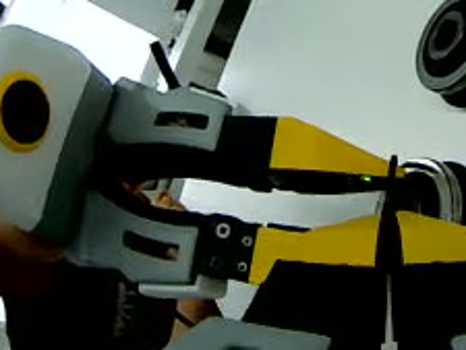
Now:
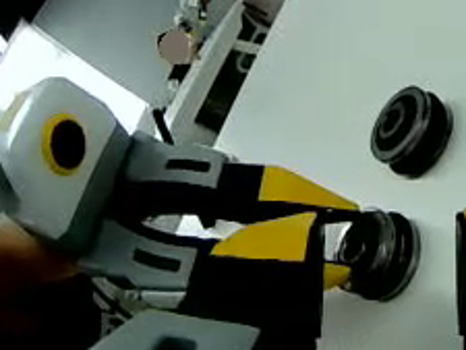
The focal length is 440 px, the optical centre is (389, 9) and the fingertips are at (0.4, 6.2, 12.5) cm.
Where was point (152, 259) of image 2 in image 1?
[146, 245]
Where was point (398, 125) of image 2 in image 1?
[456, 41]
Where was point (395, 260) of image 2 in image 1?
[465, 225]
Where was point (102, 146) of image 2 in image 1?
[74, 105]
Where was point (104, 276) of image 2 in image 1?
[94, 267]
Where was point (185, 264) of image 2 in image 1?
[184, 249]
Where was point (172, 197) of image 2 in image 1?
[165, 162]
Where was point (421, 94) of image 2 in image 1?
out of view
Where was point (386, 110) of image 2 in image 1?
[435, 23]
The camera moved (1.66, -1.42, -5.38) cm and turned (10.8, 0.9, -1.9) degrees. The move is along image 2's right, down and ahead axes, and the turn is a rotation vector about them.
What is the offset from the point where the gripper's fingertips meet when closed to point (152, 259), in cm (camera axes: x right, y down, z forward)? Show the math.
Same point in image 1: (146, 245)
Lens distortion: too large to triangulate
Estimated depth ≈ 15.3 cm
Right of the camera ≈ -10.7 cm
Down from the camera ≈ 11.3 cm
Offset = (right, down, depth) - fingertips = (-10.7, 11.3, 15.3) - (0.4, 6.2, 12.5) = (-11.1, 5.1, 2.8) cm
Between the fingers? no
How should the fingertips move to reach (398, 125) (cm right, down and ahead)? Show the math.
Same point in image 1: (456, 41)
Lens distortion: small
Corrected for the turn = (456, 41) rotated by (-10.8, -0.9, 1.9) degrees = (448, 129)
Parallax in x = 448 - 398 = 50 px
Pixels from centre = 448 - 389 = 59 px
Depth = (focal length · move right - pixels from centre · move ahead) / parallax = (440 · 1.66 - 59 · (-5.38)) / 50 = (730.4 - (-317.42)) / 50 = 1047.82 / 50 = 21.0 cm
Right of the camera ≈ 0.4 cm
Down from the camera ≈ 5.7 cm
Offset = (right, down, depth) - fingertips = (0.4, 5.7, 21.0) - (0.4, 6.2, 12.5) = (0.0, -0.5, 8.5) cm
Between the fingers? no
